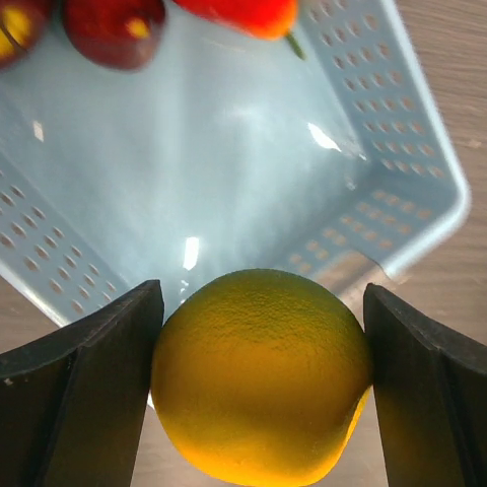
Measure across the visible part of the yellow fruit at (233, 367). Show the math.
True size ≈ 6.2 cm
Edge pixels: (159, 337), (357, 417)
Size in pixels = √((357 − 159)² + (417 − 337)²) = 214 px
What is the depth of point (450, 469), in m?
0.08
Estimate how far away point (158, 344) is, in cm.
12.2
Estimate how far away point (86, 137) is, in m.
0.23
